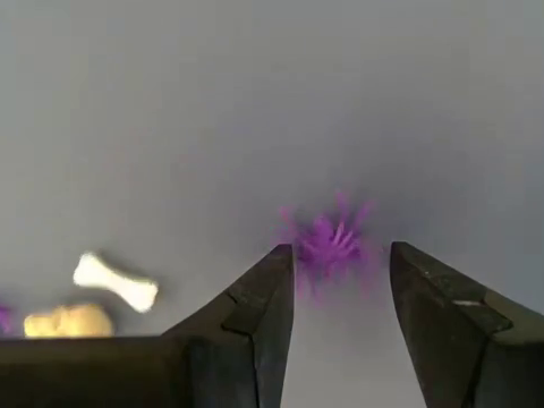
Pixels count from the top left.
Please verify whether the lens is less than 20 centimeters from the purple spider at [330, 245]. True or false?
True
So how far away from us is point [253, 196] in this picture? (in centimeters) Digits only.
11.1
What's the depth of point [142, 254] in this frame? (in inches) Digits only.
4.7
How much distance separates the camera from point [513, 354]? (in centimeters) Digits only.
5.0
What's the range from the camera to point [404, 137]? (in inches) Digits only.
4.0
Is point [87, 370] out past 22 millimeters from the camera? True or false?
True
